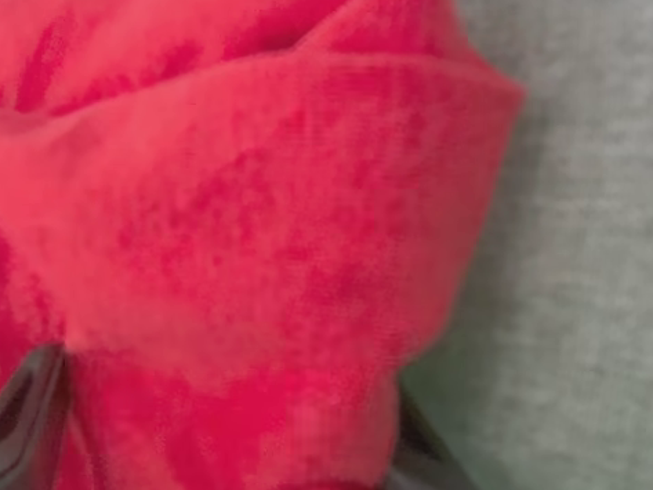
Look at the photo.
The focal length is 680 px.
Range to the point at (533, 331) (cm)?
Somewhere near 9.1 centimetres.

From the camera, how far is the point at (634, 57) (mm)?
Depth: 90 millimetres.

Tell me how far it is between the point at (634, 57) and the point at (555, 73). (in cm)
Roughly 0.9 centimetres.

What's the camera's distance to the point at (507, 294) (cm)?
Roughly 9.4 centimetres from the viewpoint.

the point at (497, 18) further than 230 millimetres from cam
nope

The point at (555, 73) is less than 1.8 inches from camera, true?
nope

